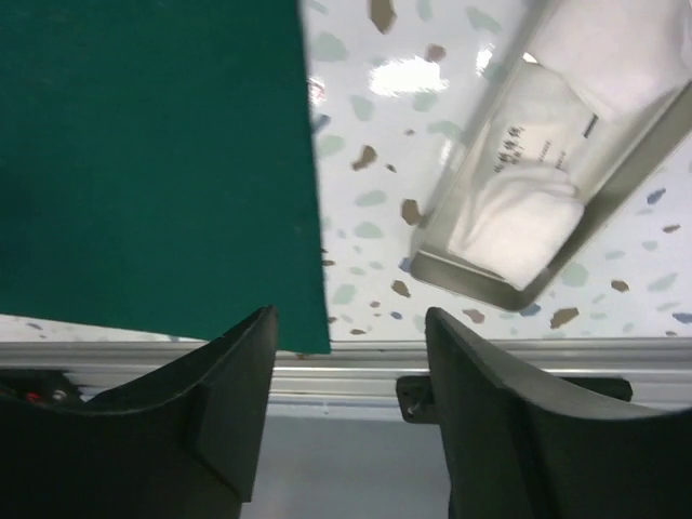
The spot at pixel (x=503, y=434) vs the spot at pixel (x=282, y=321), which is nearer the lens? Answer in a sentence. Of the spot at pixel (x=503, y=434) and the spot at pixel (x=282, y=321), the lower depth value goes to the spot at pixel (x=503, y=434).
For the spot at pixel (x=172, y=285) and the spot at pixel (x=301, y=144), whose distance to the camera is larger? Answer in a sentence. Seen from the camera, of the spot at pixel (x=172, y=285) and the spot at pixel (x=301, y=144) the further one is the spot at pixel (x=172, y=285).
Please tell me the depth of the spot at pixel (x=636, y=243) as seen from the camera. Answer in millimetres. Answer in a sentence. The spot at pixel (x=636, y=243) has a depth from the camera of 267mm.
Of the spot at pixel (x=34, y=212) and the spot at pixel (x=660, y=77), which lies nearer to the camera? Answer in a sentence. Out of the spot at pixel (x=34, y=212) and the spot at pixel (x=660, y=77), closest to the camera is the spot at pixel (x=660, y=77).
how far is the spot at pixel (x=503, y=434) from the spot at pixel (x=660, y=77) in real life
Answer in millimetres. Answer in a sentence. The Euclidean distance from the spot at pixel (x=660, y=77) to the spot at pixel (x=503, y=434) measures 201mm.
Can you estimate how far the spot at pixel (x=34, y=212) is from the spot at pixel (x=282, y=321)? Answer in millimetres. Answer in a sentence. The direct distance between the spot at pixel (x=282, y=321) and the spot at pixel (x=34, y=212) works out to 215mm.
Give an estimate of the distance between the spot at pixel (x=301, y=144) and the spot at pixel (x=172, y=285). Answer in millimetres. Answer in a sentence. The direct distance between the spot at pixel (x=301, y=144) and the spot at pixel (x=172, y=285) works out to 188mm.
